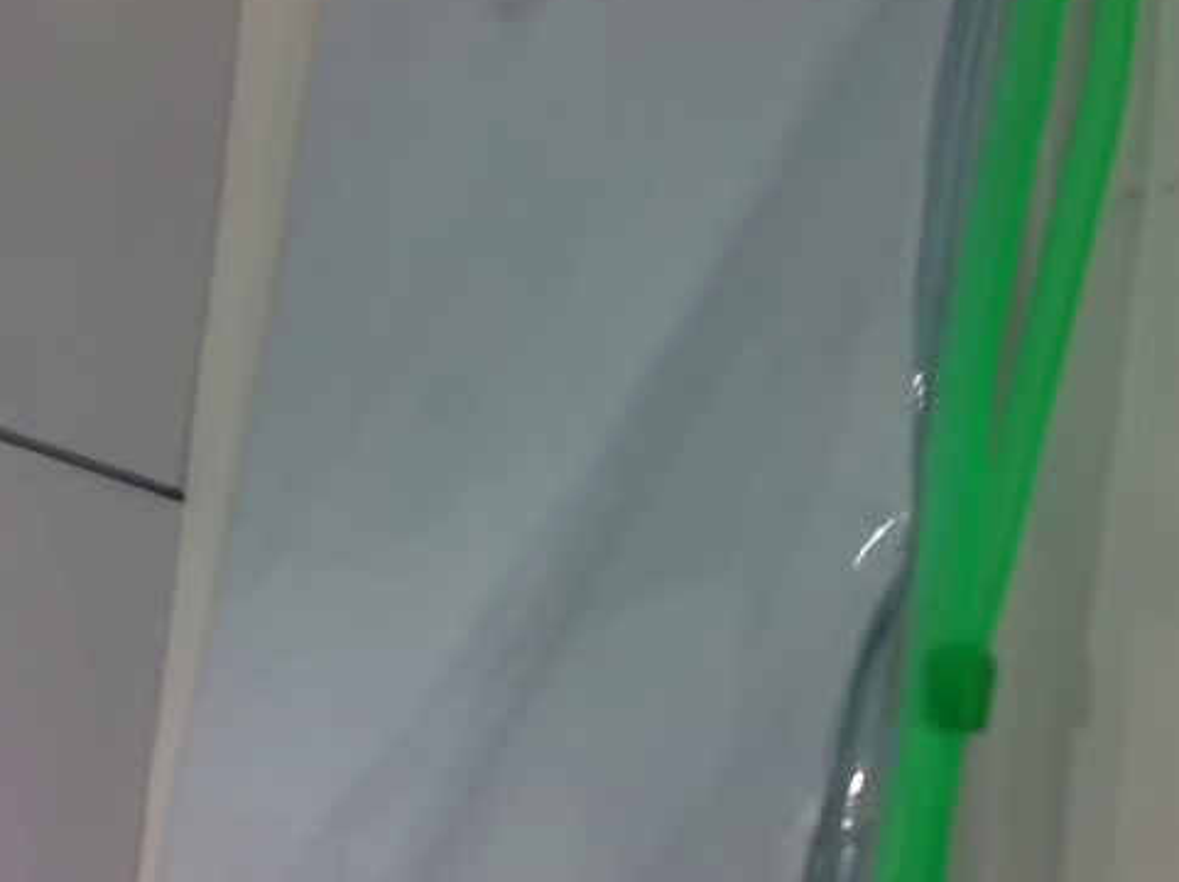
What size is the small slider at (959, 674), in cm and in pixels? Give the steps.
True size: about 1.5 cm
Edge pixels: (956, 730), (962, 642)
Apparent size = sqrt((962 - 956)^2 + (730 - 642)^2) = 88 px
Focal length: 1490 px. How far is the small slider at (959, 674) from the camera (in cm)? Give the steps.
Depth = focal length * true size / apparent size = 1490 * 1.5 / 88 = 25.4 cm
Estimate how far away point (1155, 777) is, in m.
0.229
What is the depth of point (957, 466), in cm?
26.5
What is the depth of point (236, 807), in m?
0.377
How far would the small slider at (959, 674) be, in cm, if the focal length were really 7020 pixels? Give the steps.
Depth = focal length * true size / apparent size = 7020 * 1.5 / 88 = 119.7 cm
